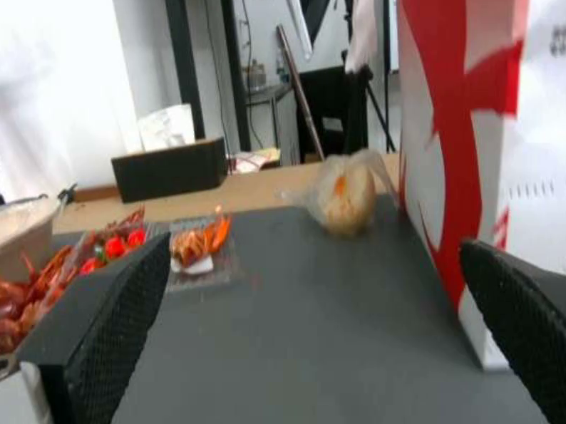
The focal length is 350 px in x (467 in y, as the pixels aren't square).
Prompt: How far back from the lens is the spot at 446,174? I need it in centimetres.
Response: The camera is 27.2cm from the spot at 446,174.

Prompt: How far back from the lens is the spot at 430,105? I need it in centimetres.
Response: The camera is 28.7cm from the spot at 430,105.

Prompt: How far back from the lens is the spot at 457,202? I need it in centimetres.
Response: The camera is 25.9cm from the spot at 457,202.

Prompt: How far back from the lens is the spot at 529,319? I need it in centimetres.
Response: The camera is 8.7cm from the spot at 529,319.

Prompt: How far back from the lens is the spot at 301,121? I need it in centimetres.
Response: The camera is 273.5cm from the spot at 301,121.

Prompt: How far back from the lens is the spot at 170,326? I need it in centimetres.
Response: The camera is 34.8cm from the spot at 170,326.

